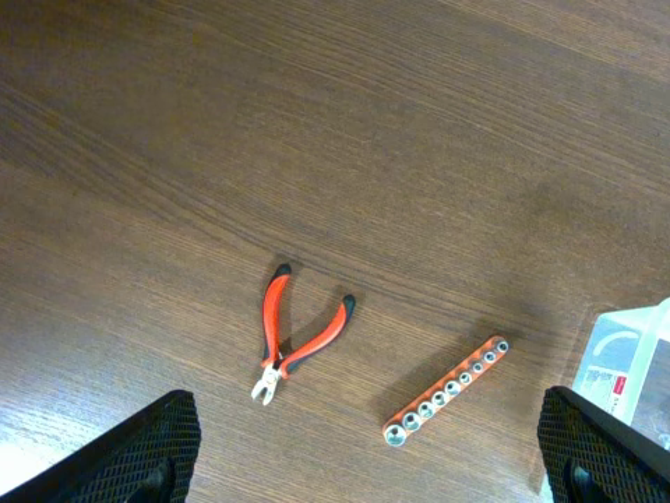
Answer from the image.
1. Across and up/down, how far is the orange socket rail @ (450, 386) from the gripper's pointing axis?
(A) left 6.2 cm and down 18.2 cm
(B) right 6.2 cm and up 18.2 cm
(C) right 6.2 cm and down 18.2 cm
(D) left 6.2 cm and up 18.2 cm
(C)
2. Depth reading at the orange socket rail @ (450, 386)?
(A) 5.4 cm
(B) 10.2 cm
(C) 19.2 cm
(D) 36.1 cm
(D)
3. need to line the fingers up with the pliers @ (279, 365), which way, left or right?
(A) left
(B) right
(A)
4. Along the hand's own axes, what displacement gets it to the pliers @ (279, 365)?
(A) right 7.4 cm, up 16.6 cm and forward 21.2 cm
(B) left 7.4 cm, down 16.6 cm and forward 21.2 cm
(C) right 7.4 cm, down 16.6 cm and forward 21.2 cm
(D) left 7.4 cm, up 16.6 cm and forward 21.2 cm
(B)
